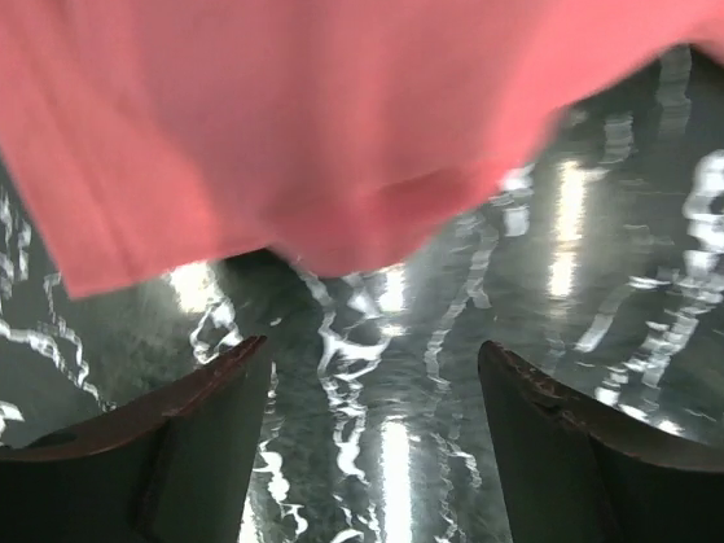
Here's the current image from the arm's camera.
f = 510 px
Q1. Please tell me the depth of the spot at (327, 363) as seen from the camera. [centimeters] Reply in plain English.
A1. I'd estimate 20.3 centimeters.

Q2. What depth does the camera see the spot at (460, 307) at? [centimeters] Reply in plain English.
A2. It's about 20.3 centimeters away.

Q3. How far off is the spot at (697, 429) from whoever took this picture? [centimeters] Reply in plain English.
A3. That's 25.1 centimeters.

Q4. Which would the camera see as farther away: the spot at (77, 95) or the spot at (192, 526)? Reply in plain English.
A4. The spot at (77, 95), by depth.

